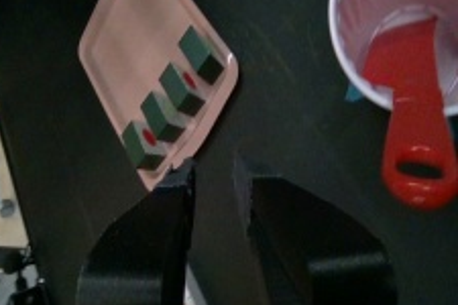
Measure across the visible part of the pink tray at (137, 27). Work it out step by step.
Physical size ≈ 16.4 cm
Edges: (99, 98), (204, 19)
Size in the image = √((204 − 99)² + (98 − 19)²) = 131 px
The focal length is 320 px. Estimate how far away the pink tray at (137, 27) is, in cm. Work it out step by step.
Distance from the camera = focal length × physical size / size in the image = 320 × 16.4 / 131 = 40.1 cm
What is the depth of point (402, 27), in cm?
25.6
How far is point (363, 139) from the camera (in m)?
0.275
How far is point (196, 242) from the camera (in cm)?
34.4
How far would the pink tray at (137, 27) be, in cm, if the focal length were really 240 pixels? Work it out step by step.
Distance from the camera = focal length × physical size / size in the image = 240 × 16.4 / 131 = 30.0 cm
